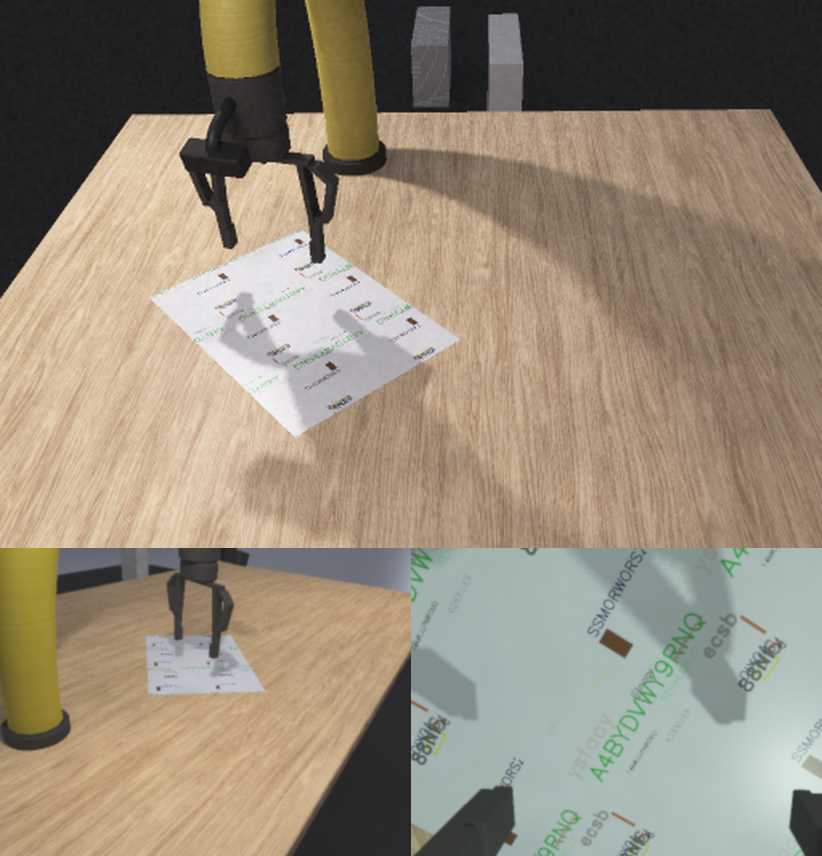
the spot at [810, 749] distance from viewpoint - 19.9 cm
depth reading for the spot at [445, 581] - 19.6 cm
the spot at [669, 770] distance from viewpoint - 20.8 cm
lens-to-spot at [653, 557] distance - 18.6 cm
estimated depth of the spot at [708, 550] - 18.3 cm
